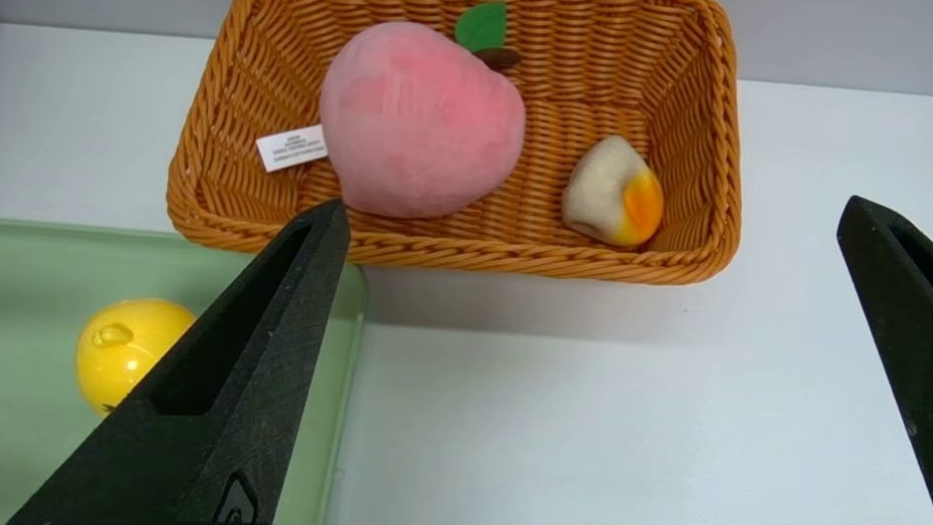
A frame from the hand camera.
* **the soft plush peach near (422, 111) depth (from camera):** 34 centimetres
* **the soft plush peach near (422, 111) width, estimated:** 12 centimetres
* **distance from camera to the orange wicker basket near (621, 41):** 42 centimetres
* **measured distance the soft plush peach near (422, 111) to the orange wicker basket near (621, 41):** 15 centimetres
